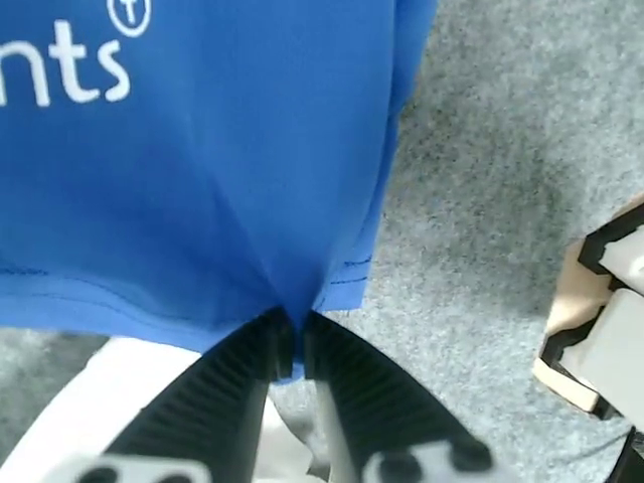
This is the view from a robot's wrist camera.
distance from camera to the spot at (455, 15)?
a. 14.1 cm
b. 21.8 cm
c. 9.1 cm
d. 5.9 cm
a
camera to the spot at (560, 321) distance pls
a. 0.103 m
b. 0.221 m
b
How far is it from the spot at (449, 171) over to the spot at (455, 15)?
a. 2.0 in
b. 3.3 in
a
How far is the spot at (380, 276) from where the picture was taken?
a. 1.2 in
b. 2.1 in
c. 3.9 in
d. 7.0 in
d
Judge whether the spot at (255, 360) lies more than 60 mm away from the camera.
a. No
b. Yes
b
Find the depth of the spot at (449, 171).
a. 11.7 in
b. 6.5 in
b
